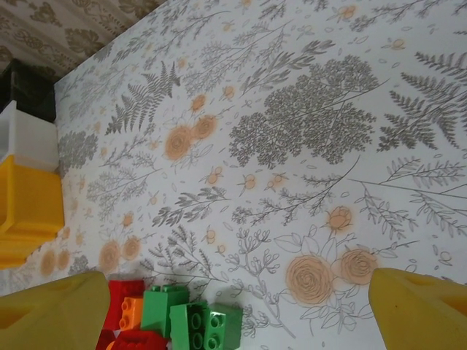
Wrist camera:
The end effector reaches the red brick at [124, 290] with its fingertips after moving 0.118 m left, 0.166 m down and 0.151 m forward.
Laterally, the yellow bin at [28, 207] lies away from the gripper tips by 0.297 m left.
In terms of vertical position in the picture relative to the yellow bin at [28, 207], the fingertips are further down.
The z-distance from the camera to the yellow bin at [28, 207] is 0.404 m.
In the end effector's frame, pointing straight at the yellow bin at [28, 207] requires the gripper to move down.
